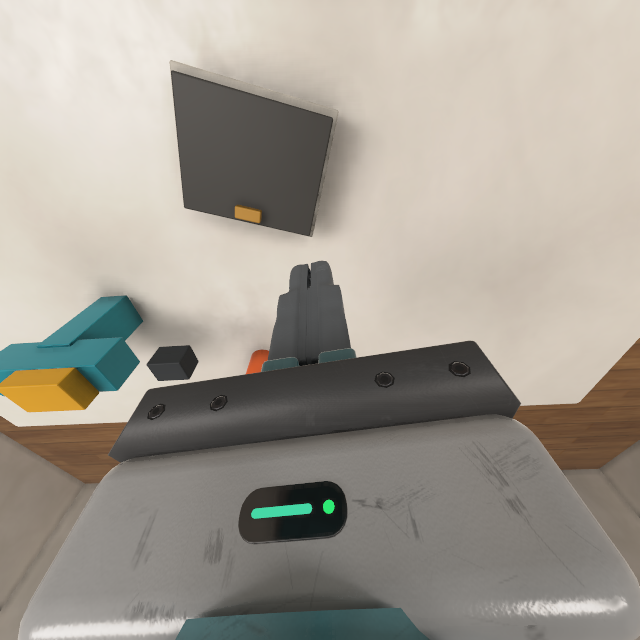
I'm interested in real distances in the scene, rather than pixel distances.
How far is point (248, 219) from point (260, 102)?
10.8 cm

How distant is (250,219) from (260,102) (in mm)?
108

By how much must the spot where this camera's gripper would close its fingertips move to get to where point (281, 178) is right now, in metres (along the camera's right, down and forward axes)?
(-0.039, -0.134, 0.123)

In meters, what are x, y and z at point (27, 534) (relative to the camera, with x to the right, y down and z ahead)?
(-2.910, 2.134, 2.473)

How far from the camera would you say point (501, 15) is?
0.247 metres

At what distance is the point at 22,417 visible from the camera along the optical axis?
0.689 meters

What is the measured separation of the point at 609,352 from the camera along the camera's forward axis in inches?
20.85

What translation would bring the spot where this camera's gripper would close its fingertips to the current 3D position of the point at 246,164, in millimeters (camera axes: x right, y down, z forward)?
(-75, -145, 115)

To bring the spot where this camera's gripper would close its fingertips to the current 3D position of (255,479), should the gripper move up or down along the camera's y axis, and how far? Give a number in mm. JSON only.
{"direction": "down", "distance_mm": 53}

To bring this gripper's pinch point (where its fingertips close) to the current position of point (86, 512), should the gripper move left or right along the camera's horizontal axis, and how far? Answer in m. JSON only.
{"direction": "left", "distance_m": 0.043}

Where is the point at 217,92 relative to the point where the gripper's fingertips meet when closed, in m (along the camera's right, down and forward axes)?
(-0.092, -0.190, 0.080)

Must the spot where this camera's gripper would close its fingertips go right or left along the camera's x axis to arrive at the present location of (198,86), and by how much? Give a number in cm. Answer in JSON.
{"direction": "left", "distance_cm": 10.9}

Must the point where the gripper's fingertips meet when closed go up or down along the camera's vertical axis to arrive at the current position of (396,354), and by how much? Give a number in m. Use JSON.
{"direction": "down", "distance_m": 0.032}

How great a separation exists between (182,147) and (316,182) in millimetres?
142

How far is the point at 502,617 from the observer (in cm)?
3.2

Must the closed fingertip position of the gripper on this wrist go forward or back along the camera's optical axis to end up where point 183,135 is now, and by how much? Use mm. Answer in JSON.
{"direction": "forward", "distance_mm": 100}

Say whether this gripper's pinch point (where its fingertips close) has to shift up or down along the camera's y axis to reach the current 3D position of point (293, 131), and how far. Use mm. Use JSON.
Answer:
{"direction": "up", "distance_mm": 167}

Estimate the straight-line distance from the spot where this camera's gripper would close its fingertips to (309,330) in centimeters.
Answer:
6.1

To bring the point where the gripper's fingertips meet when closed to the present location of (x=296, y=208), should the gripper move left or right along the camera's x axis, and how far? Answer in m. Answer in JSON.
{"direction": "left", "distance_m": 0.024}

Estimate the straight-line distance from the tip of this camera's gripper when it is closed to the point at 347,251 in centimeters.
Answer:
26.3
